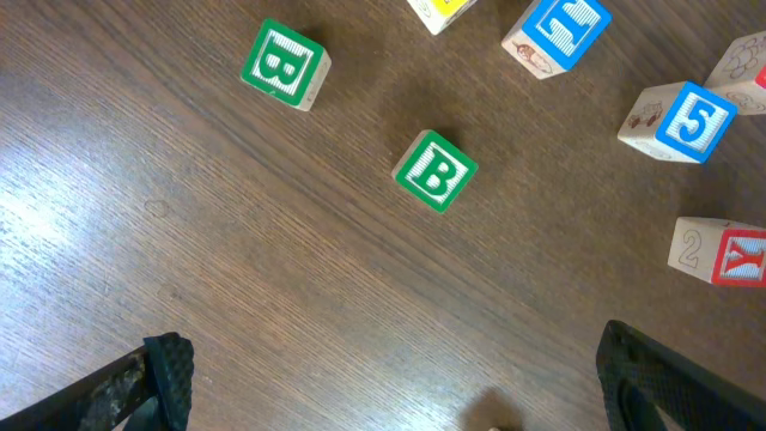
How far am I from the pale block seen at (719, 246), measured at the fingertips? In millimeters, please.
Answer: 201 mm
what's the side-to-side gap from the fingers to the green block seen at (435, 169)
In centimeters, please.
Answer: right: 2.5 cm
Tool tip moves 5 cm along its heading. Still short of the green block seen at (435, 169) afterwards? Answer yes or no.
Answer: yes
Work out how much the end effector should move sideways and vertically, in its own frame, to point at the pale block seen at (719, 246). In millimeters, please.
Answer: right: 172 mm; down: 28 mm
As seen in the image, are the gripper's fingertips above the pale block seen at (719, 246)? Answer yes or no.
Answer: no
